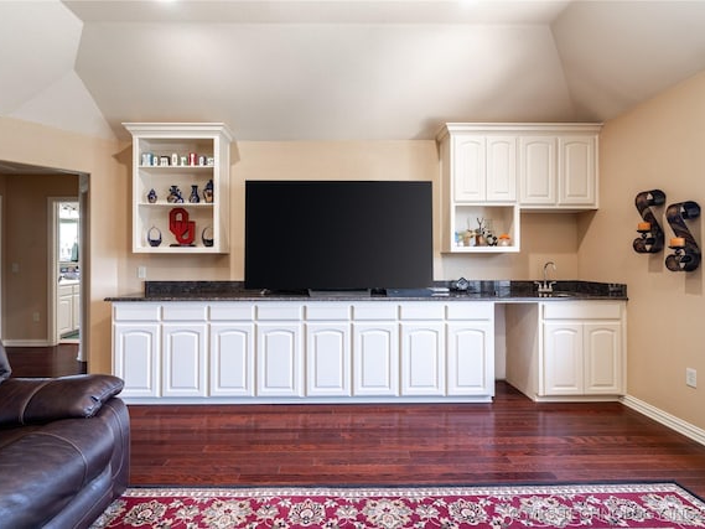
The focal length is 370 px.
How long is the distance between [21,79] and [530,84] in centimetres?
437

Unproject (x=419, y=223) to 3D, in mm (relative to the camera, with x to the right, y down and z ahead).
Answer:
(629, -389, 3568)

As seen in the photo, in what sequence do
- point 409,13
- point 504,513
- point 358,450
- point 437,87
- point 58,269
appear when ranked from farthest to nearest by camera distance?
point 58,269 > point 437,87 > point 409,13 > point 358,450 > point 504,513

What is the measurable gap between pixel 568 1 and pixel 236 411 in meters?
4.11

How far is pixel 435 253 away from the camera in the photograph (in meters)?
3.95

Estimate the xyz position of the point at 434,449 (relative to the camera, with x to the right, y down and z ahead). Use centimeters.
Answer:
(54, 123, 251)

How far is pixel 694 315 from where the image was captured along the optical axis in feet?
8.95

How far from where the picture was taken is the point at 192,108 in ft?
11.5

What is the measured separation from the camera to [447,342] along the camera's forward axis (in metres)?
3.29

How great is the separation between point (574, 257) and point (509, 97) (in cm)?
177

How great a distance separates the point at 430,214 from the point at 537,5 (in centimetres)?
178

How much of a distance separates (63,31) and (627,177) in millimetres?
4821

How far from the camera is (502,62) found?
10.8 ft

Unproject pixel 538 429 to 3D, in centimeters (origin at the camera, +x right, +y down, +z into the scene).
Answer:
(138, 123, 283)

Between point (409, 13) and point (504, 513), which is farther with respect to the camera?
point (409, 13)

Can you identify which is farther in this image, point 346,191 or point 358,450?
point 346,191

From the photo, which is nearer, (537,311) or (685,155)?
(685,155)

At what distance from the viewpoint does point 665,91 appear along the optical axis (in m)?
2.93

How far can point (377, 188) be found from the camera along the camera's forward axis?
3552mm

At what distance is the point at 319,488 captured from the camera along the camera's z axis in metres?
2.03

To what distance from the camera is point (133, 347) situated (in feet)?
10.3

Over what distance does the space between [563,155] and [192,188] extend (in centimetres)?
363

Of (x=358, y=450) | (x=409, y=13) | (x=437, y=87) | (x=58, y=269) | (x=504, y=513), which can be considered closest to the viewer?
(x=504, y=513)
